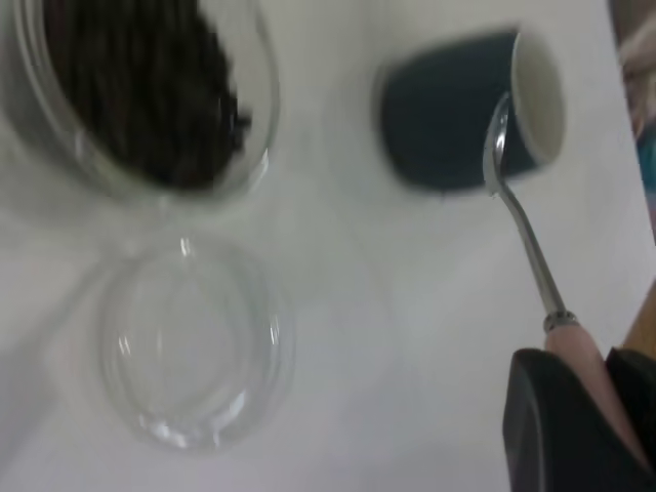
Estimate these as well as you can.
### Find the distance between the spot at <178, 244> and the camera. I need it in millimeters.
274

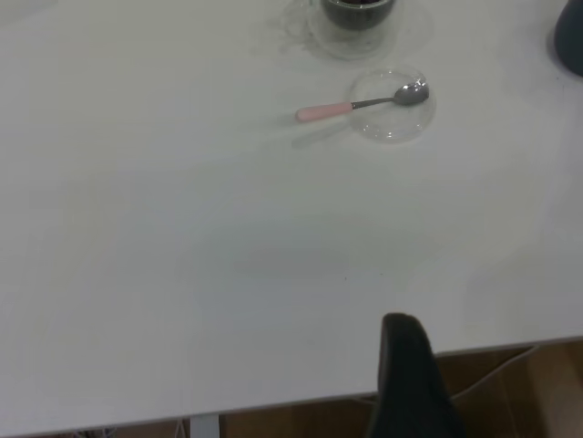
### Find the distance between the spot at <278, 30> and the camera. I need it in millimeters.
607

